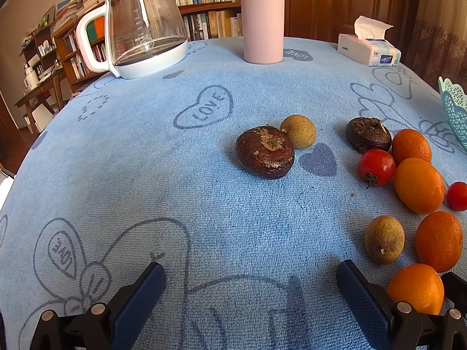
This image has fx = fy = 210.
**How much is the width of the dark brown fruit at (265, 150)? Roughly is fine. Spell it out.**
Forty millimetres

